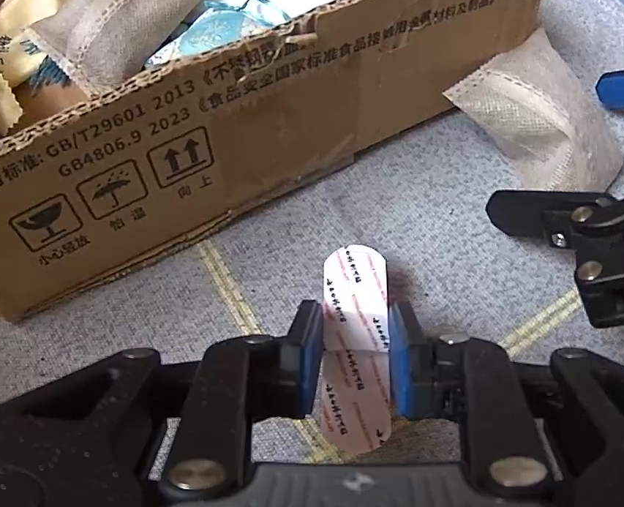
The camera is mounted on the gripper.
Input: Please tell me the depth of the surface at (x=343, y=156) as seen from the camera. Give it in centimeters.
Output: The surface at (x=343, y=156) sits about 21.2 cm away.
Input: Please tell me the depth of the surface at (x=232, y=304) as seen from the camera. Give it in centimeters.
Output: The surface at (x=232, y=304) sits about 19.2 cm away.
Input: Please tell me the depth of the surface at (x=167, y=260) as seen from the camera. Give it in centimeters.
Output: The surface at (x=167, y=260) sits about 19.8 cm away.
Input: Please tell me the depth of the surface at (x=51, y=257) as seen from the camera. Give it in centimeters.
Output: The surface at (x=51, y=257) sits about 16.8 cm away.
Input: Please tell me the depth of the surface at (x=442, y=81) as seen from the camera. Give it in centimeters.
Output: The surface at (x=442, y=81) sits about 20.6 cm away.
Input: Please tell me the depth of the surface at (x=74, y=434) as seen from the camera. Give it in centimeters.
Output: The surface at (x=74, y=434) sits about 7.0 cm away.
